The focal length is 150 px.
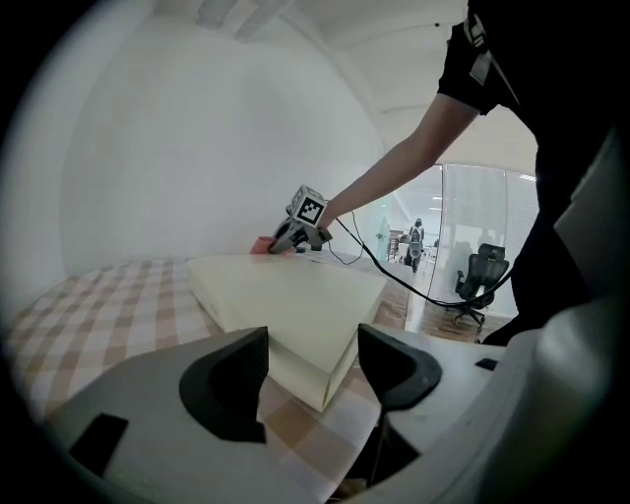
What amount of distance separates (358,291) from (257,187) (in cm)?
65.2

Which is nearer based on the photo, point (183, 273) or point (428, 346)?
point (428, 346)

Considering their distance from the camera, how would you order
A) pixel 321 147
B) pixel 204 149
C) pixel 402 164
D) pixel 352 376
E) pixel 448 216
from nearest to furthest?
pixel 352 376 < pixel 402 164 < pixel 204 149 < pixel 321 147 < pixel 448 216

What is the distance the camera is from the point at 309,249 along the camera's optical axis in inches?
37.82

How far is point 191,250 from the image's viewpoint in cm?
45.9

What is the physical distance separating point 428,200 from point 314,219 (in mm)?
3414

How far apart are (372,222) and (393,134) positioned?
1.647 metres

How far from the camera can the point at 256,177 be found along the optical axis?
61.3cm

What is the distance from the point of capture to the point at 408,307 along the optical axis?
0.289m

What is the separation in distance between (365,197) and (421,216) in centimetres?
329.7

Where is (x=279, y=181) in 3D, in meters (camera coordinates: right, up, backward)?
(-0.187, 0.364, -0.716)

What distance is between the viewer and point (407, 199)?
9.716ft

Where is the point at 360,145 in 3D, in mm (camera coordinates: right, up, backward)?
(495, 1162, -1377)

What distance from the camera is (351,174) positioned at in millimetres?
1304

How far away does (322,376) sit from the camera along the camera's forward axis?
91 mm

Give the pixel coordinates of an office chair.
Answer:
[479,274]

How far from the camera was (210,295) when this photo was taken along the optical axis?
0.154 metres

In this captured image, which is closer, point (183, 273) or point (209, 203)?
point (183, 273)
